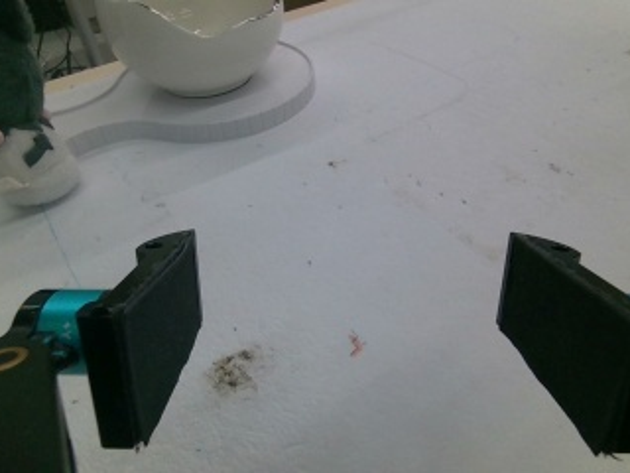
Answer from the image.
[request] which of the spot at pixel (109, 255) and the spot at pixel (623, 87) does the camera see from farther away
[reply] the spot at pixel (623, 87)
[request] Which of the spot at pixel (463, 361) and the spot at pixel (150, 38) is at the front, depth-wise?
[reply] the spot at pixel (463, 361)
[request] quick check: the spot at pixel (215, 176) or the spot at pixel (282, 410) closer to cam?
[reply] the spot at pixel (282, 410)
